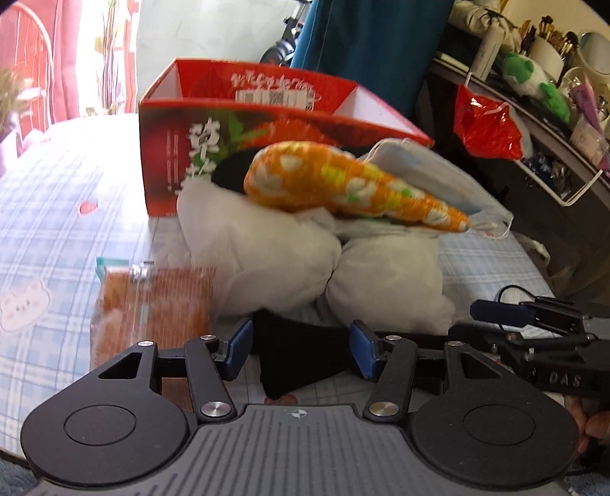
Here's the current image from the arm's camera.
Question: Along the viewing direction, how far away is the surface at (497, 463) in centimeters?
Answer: It's 3.5 centimeters away.

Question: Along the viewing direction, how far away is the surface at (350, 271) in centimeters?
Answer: It's 21.7 centimeters away.

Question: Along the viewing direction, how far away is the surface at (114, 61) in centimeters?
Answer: It's 56.7 centimeters away.

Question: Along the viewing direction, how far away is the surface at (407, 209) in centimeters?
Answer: It's 19.8 centimeters away.

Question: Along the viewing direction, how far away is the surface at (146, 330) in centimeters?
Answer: It's 15.3 centimeters away.

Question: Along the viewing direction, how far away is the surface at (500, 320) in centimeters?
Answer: It's 19.7 centimeters away.

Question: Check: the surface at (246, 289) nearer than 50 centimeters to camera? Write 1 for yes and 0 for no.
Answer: 1

